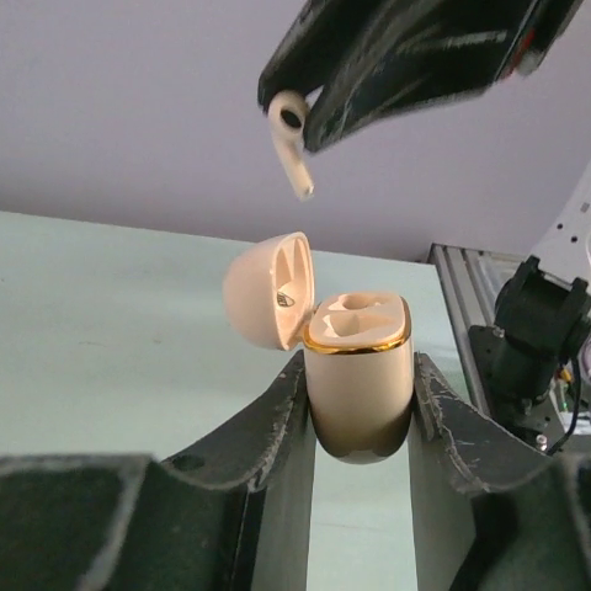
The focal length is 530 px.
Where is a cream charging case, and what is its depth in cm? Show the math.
Position in the image: (352, 331)
Endpoints: (264, 241), (407, 431)
Apparent size = sqrt((407 - 264)**2 + (431 - 241)**2) = 238 px
True size ~ 5.1 cm
Depth = focal length * true size / apparent size = 530 * 5.1 / 238 = 11.4 cm
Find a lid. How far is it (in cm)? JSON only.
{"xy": [270, 277], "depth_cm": 10.4}
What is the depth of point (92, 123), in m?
0.70
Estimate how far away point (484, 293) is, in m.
0.73
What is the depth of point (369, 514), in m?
0.42
